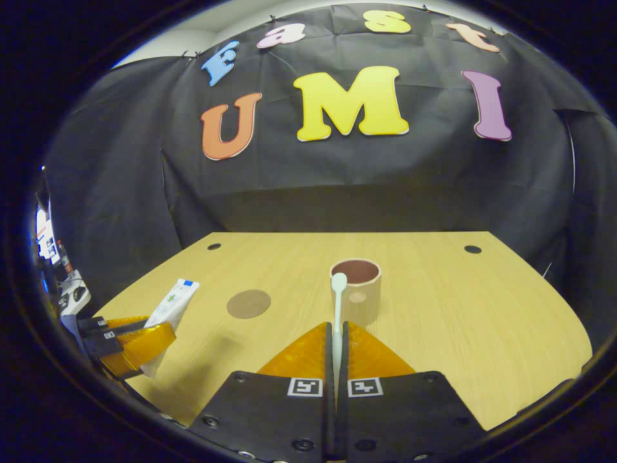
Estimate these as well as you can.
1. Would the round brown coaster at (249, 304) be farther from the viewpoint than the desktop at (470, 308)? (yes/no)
yes
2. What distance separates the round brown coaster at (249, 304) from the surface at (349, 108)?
640 mm
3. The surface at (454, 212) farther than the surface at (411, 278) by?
165 mm
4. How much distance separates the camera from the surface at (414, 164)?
533 mm
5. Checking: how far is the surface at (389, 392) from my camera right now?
52 mm
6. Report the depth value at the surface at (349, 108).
531 mm
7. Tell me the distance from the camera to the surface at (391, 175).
567 mm
